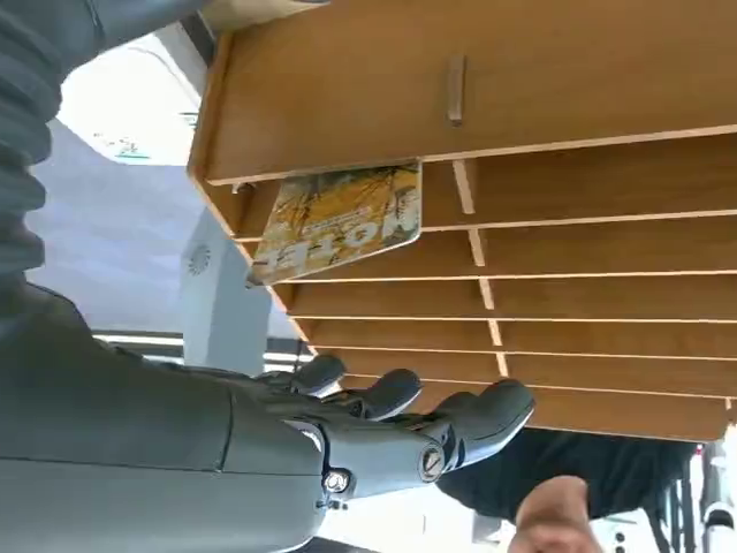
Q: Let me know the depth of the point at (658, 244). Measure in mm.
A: 163 millimeters, roughly.
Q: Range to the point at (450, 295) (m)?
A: Roughly 0.213 meters from the viewpoint.
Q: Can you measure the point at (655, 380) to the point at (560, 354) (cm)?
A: My estimate is 4.3 centimeters.
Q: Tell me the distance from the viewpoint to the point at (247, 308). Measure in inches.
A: The point at (247, 308) sits about 55.8 inches away.
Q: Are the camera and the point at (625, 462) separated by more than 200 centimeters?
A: no
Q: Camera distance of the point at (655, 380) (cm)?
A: 21.1 centimeters or so.
